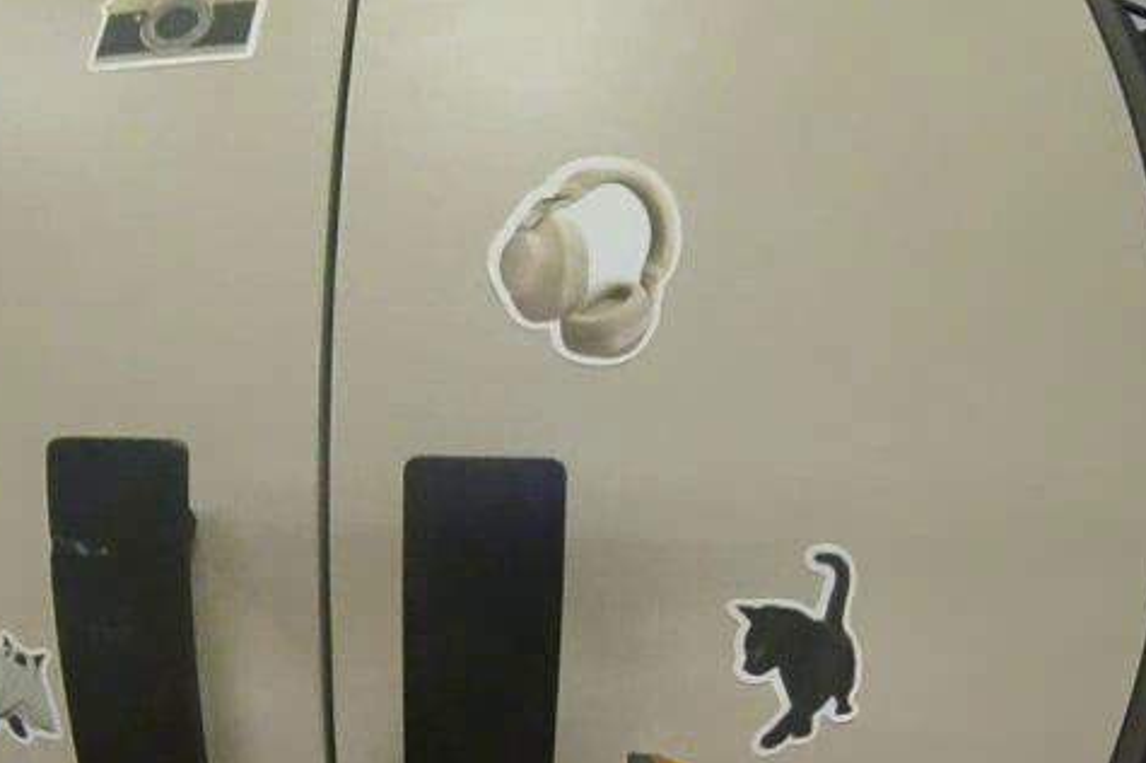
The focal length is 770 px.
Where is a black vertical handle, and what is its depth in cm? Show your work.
Position in the image: (481, 505)
Edge pixels: (404, 717), (554, 722)
Apparent size = √((554 - 404)² + (722 - 717)²) = 150 px
True size ≈ 3.1 cm
Distance = focal length × true size / apparent size = 770 × 3.1 / 150 = 15.9 cm
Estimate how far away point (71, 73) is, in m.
0.185
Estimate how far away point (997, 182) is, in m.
0.179
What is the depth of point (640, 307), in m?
0.179
